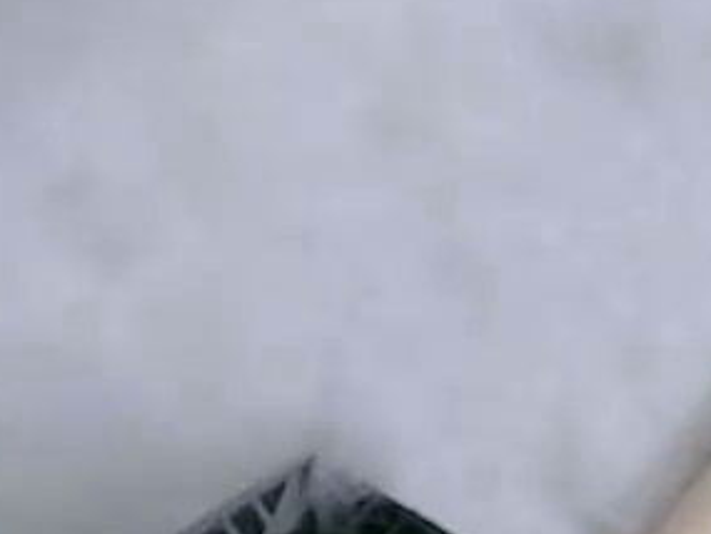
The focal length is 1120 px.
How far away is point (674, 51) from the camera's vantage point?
10.8cm

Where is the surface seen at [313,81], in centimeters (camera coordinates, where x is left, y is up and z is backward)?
(0.4, 1.8, -11.1)

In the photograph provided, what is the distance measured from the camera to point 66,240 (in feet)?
0.39

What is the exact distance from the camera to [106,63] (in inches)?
4.43

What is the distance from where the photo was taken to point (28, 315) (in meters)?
0.12

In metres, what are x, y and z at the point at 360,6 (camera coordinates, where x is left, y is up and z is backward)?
(-0.001, 0.025, -0.109)

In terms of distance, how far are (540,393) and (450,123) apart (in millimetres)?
30

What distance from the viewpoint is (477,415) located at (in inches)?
4.69

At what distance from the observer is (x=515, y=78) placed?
0.11 metres

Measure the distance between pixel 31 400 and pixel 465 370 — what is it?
1.85 inches

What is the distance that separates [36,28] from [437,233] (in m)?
0.04

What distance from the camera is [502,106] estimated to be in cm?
11.1

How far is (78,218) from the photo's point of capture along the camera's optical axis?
4.59 inches

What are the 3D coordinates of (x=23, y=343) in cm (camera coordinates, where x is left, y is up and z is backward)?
(3.5, -0.8, -12.1)

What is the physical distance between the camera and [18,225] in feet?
0.39

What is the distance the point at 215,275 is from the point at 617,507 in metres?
0.05
